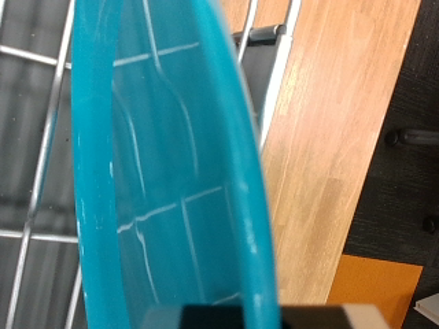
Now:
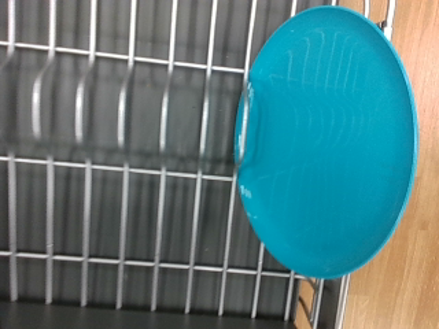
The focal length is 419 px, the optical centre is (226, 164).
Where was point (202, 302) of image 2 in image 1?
out of view
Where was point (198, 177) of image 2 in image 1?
out of view
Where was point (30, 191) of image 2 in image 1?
out of view
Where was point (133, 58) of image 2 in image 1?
out of view
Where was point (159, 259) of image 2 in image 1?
out of view
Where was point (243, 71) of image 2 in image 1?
[54, 63]
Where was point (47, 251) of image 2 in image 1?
out of view
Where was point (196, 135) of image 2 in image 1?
out of view
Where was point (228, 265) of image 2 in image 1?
out of view
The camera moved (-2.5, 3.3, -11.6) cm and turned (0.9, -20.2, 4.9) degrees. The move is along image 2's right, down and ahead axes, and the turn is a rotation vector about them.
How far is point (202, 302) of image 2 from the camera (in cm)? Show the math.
Match in image 1: out of view, so can't triangulate
Estimated depth ≈ 39.0 cm
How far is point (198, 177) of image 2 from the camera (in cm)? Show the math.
Match in image 1: out of view, so can't triangulate
Estimated depth ≈ 35.4 cm
